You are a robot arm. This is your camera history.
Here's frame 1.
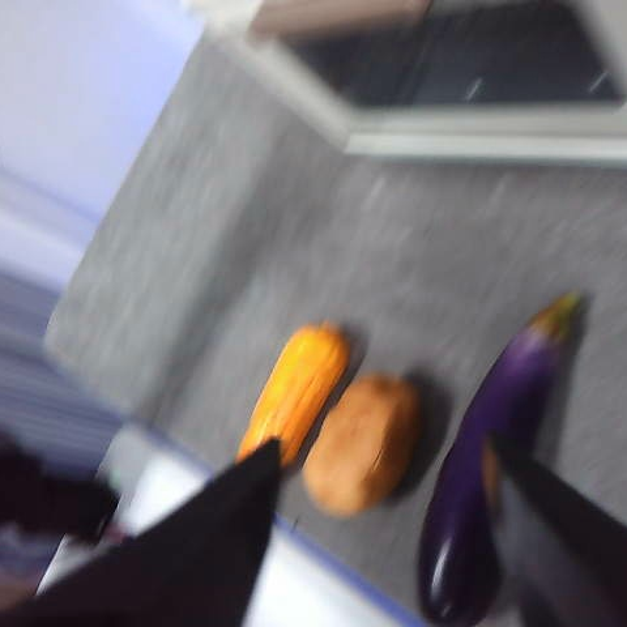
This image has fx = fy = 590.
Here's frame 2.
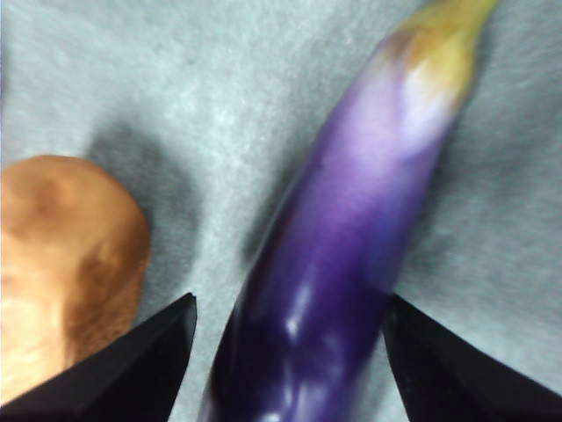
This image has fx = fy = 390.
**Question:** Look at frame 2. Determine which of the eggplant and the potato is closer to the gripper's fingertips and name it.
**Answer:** The eggplant

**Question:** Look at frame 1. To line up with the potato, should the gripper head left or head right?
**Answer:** Left

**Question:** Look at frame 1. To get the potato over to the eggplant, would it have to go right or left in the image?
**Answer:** Right

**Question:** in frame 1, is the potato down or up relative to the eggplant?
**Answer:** Up

